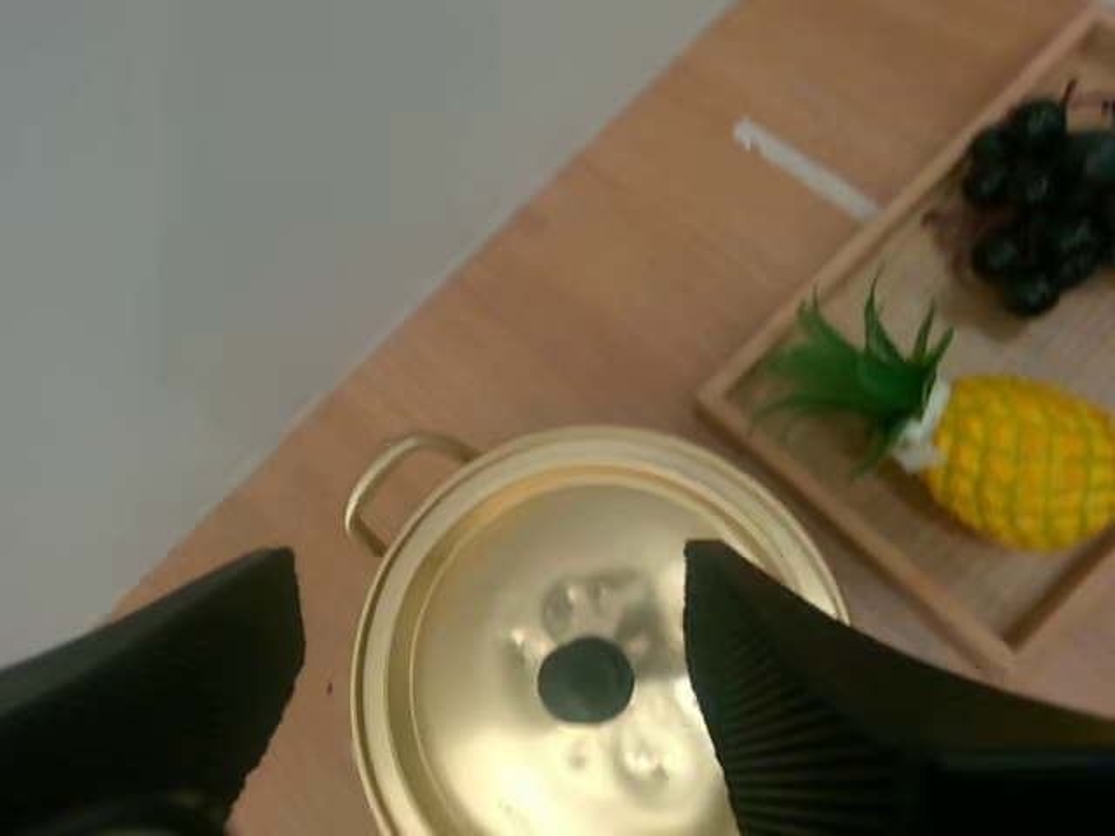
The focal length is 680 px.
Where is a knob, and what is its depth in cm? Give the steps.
Pixel: (587, 681)
Opposite edges: (586, 636), (586, 723)
Apparent size = 723 - 636 = 87 px
Physical size ~ 2.5 cm
Depth = focal length * physical size / apparent size = 680 * 2.5 / 87 = 19.5 cm
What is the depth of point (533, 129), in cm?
32.6
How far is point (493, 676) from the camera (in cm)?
22.9
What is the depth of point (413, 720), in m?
0.234
